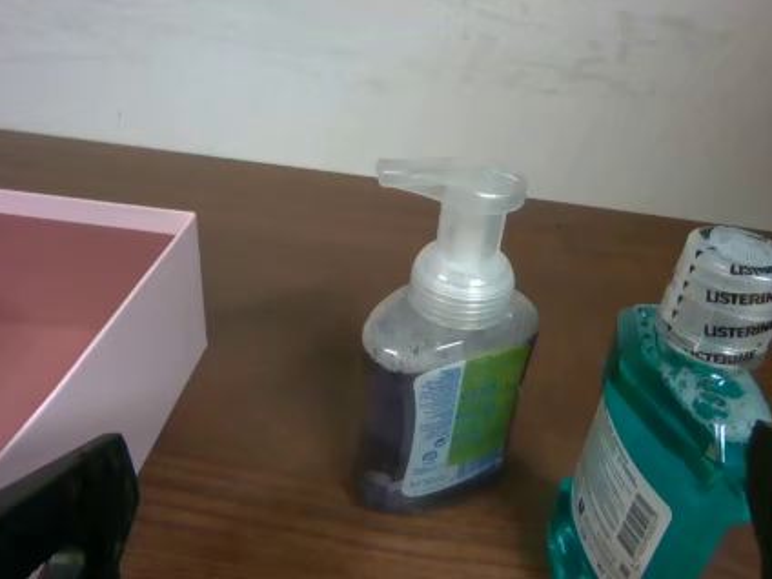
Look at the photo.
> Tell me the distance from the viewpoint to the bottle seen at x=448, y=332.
about 23.2 cm
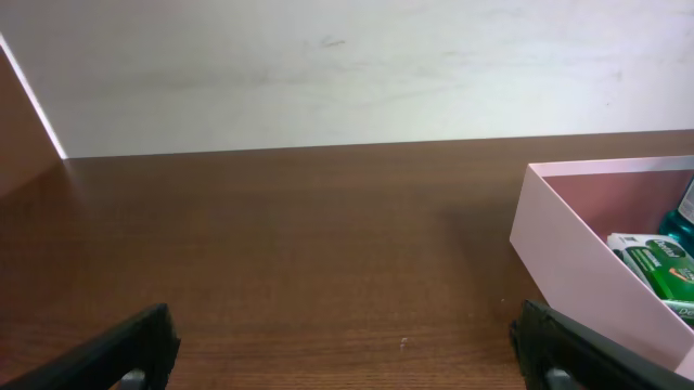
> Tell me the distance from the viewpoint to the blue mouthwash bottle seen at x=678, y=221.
about 33.8 cm
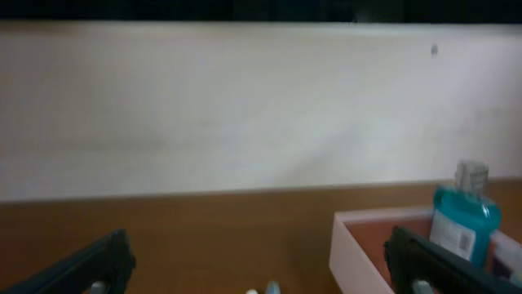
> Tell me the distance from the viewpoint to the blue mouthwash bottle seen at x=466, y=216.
about 33.2 cm
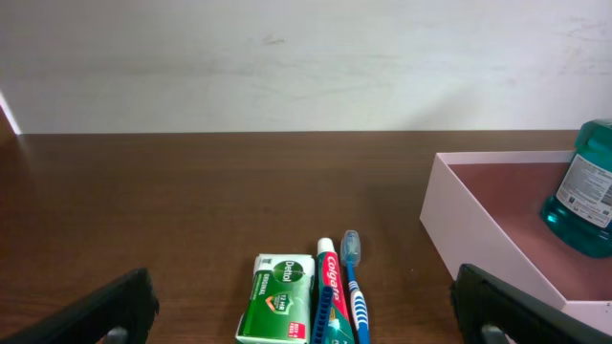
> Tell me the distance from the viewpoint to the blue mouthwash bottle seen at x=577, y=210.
about 32.8 cm
